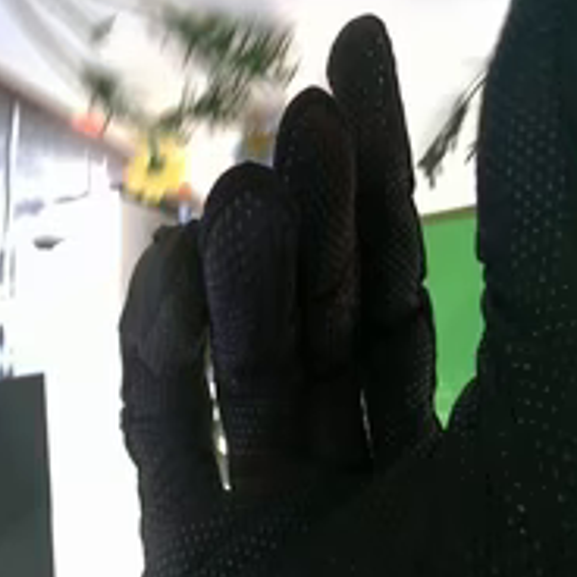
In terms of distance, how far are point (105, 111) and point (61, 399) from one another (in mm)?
2963

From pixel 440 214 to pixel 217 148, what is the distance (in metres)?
0.330

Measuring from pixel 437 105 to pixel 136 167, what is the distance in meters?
0.205

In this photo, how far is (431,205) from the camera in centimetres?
42.5

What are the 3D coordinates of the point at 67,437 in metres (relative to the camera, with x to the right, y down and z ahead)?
(-1.597, 0.609, 2.686)

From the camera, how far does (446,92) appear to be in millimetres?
216

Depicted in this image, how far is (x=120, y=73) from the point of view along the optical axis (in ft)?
0.616

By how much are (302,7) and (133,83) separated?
95 millimetres

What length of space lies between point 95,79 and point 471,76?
0.212 meters

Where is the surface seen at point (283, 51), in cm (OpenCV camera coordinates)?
(-0.2, -6.8, 18.1)

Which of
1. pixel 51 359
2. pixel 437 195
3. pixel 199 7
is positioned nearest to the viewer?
pixel 199 7

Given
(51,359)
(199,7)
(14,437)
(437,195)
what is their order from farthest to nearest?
(51,359) → (14,437) → (437,195) → (199,7)

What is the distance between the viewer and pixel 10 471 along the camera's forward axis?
66.3 cm

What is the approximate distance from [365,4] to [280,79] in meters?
0.055

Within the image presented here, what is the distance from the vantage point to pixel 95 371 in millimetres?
2774

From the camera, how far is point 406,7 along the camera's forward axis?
0.162 m

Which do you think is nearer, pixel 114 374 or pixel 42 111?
pixel 42 111

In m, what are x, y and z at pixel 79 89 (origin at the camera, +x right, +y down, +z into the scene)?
(-0.111, -0.060, 0.196)

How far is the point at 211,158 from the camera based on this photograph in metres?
0.279

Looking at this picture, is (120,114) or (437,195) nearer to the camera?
(120,114)

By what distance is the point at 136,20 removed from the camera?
0.162 meters

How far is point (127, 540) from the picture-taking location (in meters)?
2.792

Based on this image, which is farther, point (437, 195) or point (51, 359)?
point (51, 359)
